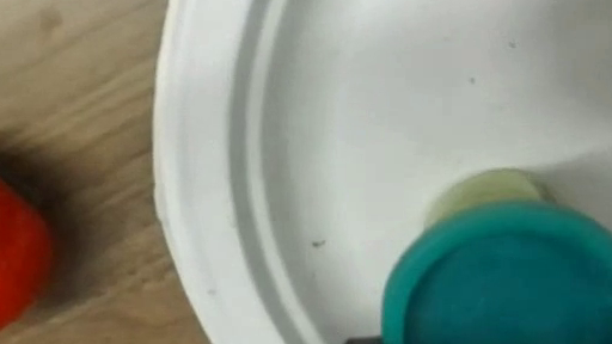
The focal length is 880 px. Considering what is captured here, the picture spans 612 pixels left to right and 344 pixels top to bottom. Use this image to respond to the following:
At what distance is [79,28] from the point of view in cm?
20.4

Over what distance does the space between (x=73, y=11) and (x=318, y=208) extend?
70 millimetres

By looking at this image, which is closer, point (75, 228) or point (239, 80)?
point (239, 80)

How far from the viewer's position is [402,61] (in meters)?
0.196

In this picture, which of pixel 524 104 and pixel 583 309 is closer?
pixel 583 309

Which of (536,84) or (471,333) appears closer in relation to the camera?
(471,333)

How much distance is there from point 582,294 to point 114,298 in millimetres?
122

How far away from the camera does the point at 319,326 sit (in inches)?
8.02

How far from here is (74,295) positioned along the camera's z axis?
0.225m

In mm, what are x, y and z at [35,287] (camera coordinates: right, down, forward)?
(-61, 26, 199)

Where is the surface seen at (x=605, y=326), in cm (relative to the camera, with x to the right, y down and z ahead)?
(5.3, 2.7, 15.1)

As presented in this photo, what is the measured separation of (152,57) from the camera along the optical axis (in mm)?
205

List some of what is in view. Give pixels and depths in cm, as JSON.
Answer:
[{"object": "short green-capped bottle", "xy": [519, 336], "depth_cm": 15.6}]

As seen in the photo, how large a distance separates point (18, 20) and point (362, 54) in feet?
0.254

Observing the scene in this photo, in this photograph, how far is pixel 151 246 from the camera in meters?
0.219

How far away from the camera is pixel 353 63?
19.7cm

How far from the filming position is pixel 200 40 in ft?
0.598

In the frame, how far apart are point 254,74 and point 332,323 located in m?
0.061
